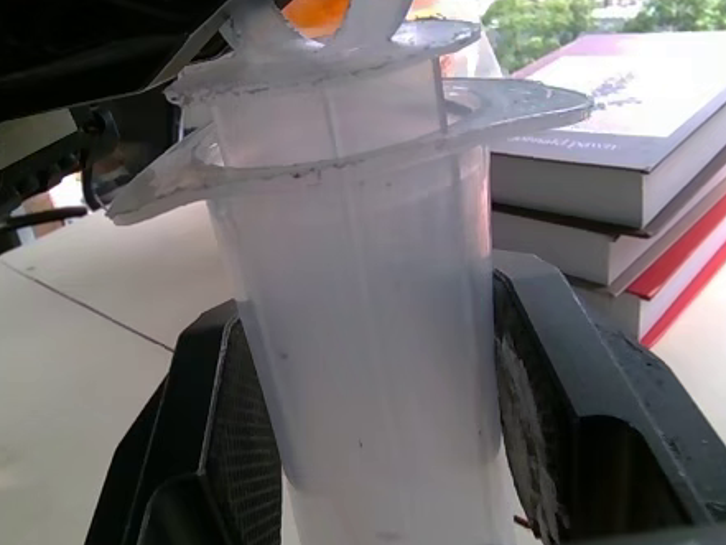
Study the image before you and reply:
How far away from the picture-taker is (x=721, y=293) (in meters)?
0.40

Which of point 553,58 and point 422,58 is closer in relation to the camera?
point 422,58

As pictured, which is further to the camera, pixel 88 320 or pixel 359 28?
pixel 88 320

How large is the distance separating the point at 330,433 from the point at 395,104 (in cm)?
4.5

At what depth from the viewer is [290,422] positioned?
90mm

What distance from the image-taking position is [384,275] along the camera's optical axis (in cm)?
7.9

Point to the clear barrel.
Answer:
[364,348]

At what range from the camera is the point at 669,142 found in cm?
34.9

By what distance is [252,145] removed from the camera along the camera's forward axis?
7.4 centimetres

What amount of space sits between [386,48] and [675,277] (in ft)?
1.09

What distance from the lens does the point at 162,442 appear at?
2.58 inches

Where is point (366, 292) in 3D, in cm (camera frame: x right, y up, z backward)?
(0.0, -0.2, -8.0)

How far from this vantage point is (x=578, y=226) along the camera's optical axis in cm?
33.6

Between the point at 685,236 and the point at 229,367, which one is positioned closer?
the point at 229,367

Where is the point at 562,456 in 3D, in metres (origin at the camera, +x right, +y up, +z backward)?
(0.019, -0.018, -0.066)

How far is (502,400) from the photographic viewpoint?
90mm

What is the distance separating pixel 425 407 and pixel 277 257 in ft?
0.09

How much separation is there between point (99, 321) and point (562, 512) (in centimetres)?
45.7
